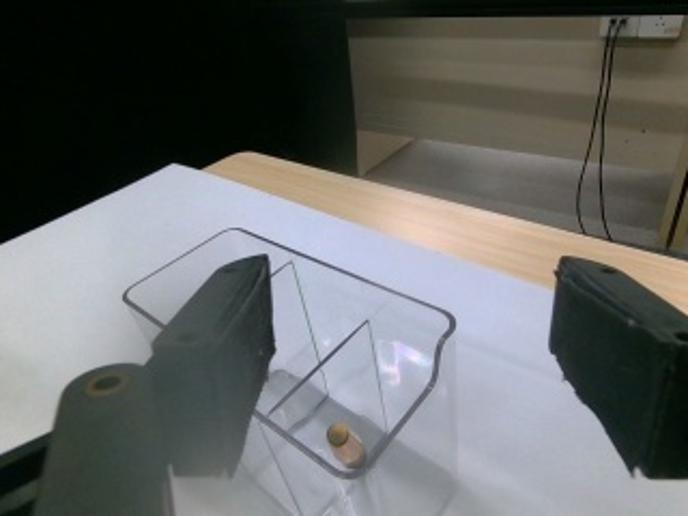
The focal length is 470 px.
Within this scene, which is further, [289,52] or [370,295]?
[289,52]

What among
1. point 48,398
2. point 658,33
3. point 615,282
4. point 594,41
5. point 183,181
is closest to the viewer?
point 615,282

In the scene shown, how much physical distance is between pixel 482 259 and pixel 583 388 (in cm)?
29.2

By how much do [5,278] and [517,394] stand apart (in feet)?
1.44

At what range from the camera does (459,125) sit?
1.51m

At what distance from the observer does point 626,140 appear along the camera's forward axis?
1.20 metres

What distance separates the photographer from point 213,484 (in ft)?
0.76

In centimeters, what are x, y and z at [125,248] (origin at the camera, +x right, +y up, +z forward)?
(-19.9, 0.9, 44.0)

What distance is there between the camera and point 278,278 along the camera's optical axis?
0.20m

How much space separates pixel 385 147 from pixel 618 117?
1033 mm

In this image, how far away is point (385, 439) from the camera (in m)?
0.14

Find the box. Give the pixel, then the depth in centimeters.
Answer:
(293, 345), 23.4 centimeters

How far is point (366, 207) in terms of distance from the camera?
46.8 cm

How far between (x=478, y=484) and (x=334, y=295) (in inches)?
4.21

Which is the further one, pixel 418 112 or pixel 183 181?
pixel 418 112

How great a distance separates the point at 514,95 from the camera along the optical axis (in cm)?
133.4

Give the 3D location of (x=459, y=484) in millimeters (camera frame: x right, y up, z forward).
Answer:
(52, -102, 207)

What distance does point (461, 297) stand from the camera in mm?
307
